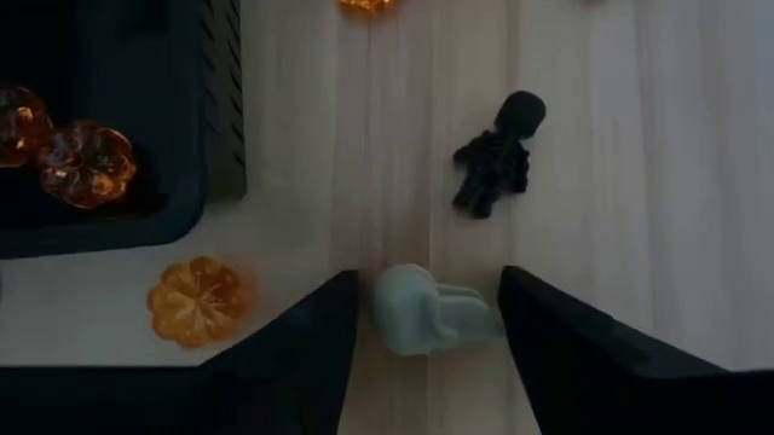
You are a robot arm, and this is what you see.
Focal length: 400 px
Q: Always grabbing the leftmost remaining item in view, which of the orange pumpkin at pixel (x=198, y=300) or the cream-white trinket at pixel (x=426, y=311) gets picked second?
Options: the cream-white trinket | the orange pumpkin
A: the cream-white trinket
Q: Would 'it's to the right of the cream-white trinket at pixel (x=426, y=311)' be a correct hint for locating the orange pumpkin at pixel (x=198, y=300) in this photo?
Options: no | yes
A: no
